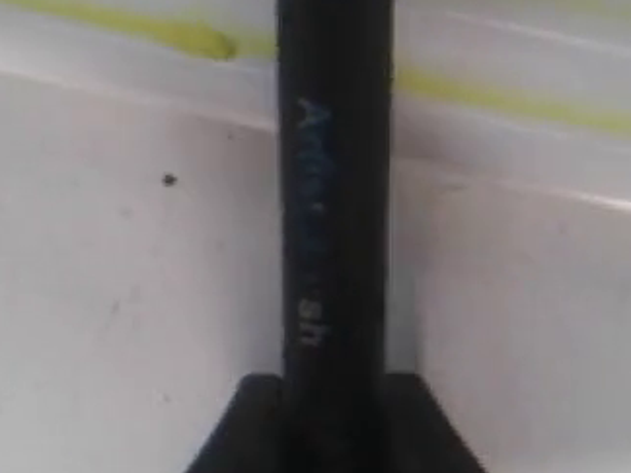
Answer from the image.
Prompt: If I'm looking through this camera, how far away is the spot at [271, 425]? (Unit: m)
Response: ~0.102 metres

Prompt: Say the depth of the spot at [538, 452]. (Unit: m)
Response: ~0.121 metres

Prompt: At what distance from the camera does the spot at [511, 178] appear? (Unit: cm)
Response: ~11.0 centimetres

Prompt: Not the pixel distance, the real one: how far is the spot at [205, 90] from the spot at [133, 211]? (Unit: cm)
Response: ~2.4 centimetres

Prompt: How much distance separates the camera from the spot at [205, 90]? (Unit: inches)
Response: ~4.2 inches

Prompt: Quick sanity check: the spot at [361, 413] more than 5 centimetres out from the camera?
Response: yes

